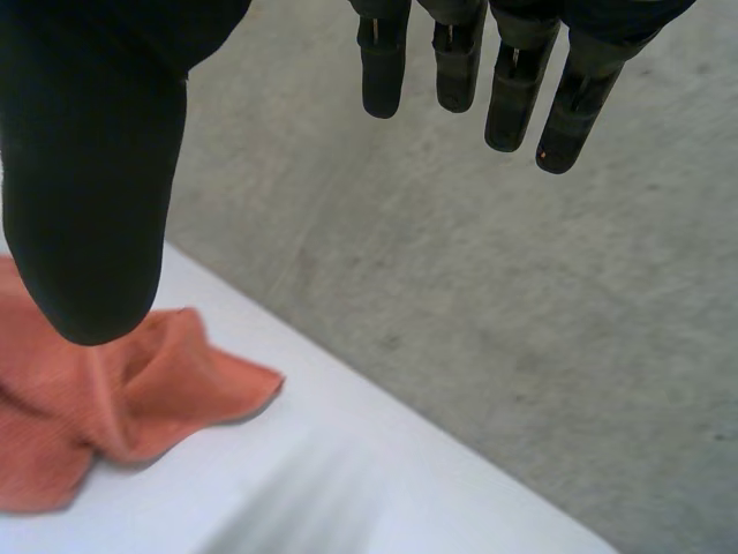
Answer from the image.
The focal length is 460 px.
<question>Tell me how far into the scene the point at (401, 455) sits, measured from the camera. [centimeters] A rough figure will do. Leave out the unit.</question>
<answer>59</answer>
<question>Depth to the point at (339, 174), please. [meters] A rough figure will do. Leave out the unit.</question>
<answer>0.71</answer>
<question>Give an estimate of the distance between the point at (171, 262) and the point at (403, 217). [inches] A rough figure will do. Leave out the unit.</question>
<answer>15</answer>
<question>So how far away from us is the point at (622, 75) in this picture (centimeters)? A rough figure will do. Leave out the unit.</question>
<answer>59</answer>
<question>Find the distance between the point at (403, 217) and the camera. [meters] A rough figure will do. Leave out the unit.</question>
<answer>0.68</answer>
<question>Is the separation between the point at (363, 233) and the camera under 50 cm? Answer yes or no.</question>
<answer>no</answer>
